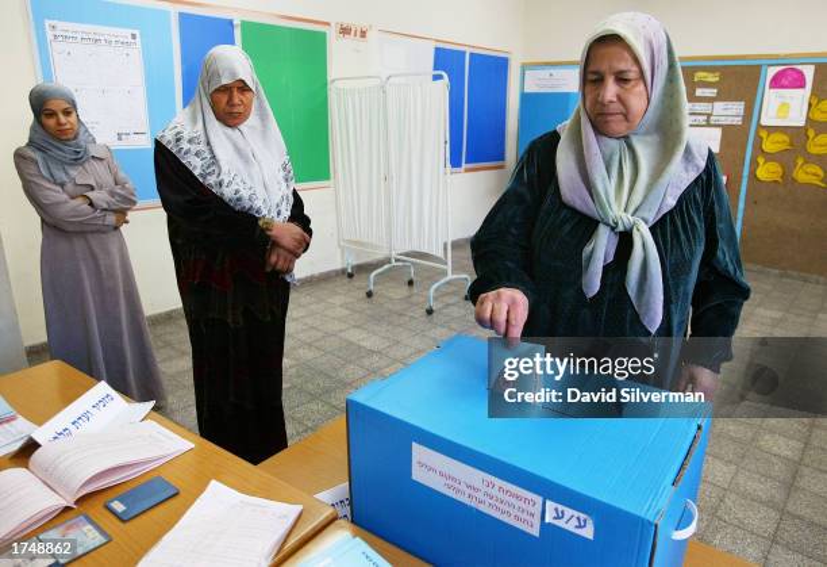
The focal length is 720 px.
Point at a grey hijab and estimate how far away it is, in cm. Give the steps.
Pixel: (633, 167)
Edges: (641, 321), (643, 15)
Size in the image = √((643 - 641)² + (321 - 15)²) = 306 px
Actual size ≈ 70.2 cm
Distance from the camera = focal length × actual size / size in the image = 720 × 70.2 / 306 = 165.2 cm
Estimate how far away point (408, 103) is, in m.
4.886
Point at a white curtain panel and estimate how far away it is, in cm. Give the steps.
Pixel: (418, 165)
Edges: (415, 83), (420, 251)
Size in the image = √((420 - 415)² + (251 - 83)²) = 168 px
Actual size ≈ 116.7 cm
Distance from the camera = focal length × actual size / size in the image = 720 × 116.7 / 168 = 500.1 cm
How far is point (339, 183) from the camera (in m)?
5.587
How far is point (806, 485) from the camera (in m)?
2.852
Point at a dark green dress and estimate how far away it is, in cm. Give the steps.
Pixel: (562, 234)
Edges: (476, 234), (749, 288)
Size in the image = √((749 - 476)² + (288 - 234)²) = 278 px
Actual size ≈ 65.7 cm
Distance from the camera = focal length × actual size / size in the image = 720 × 65.7 / 278 = 170.2 cm
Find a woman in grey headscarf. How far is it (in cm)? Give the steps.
Pixel: (233, 248)
Edges: (220, 49), (249, 459)
Size in the image = √((249 - 220)² + (459 - 49)²) = 411 px
Actual size ≈ 136.2 cm
Distance from the camera = focal length × actual size / size in the image = 720 × 136.2 / 411 = 238.6 cm
